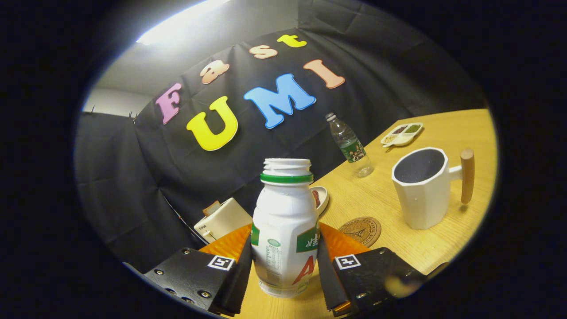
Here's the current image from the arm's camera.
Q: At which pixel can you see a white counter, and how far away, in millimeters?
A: Not found
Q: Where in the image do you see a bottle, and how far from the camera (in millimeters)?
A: <285, 228>, 90 mm
